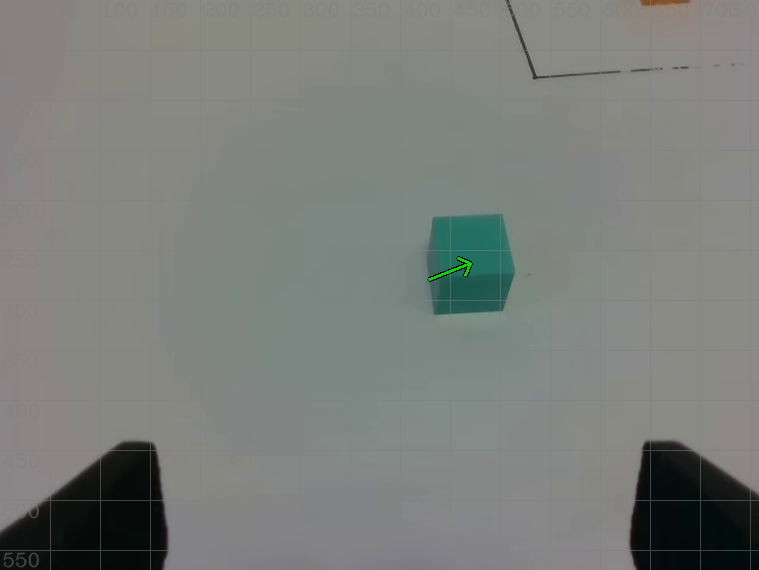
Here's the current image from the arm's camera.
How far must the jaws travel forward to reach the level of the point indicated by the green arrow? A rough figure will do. 22 cm
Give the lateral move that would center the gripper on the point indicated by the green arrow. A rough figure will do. right 5 cm
